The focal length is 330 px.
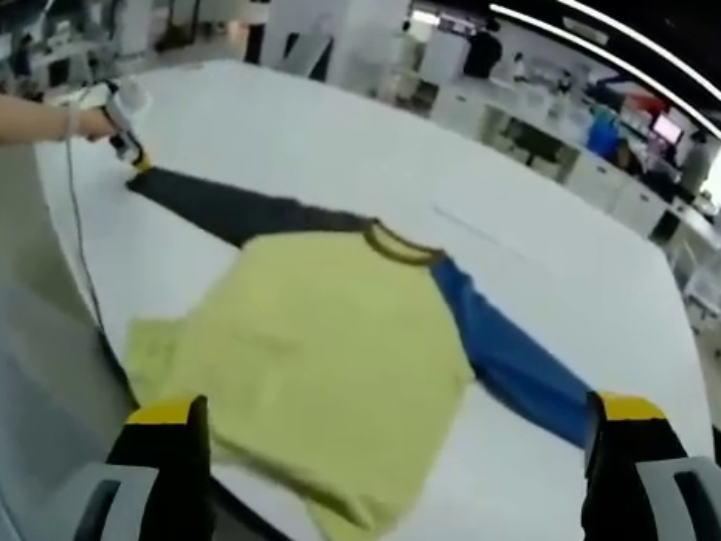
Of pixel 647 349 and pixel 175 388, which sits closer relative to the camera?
pixel 175 388

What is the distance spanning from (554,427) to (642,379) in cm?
25.1

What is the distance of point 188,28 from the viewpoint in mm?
4052

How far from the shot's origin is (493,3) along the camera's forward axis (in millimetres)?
4183

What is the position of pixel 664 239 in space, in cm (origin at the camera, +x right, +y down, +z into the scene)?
(317.3, -28.7, 235.0)

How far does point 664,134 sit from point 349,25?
448.1 centimetres

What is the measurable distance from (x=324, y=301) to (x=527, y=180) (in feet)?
2.67

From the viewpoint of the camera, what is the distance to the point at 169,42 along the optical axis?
4.01 m

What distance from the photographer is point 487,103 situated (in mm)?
2055

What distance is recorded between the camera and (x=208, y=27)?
4.25m

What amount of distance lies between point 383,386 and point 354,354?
0.05 m

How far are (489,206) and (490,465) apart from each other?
56.4cm

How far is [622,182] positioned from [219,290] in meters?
2.48

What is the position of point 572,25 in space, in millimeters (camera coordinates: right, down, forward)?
(3662, -4387, 3705)

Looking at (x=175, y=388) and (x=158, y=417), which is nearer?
(x=158, y=417)

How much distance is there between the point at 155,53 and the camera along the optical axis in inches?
156.07

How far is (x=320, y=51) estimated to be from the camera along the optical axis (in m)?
1.35

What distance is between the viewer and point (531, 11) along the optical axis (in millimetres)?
3971

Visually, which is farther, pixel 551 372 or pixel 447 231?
pixel 447 231

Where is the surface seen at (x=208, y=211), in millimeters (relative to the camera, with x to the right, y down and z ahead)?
(-245, -91, 483)

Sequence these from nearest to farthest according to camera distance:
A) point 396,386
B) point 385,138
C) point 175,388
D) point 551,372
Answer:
1. point 175,388
2. point 396,386
3. point 551,372
4. point 385,138

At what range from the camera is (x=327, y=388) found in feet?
1.03

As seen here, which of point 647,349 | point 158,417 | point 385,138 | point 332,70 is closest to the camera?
point 158,417
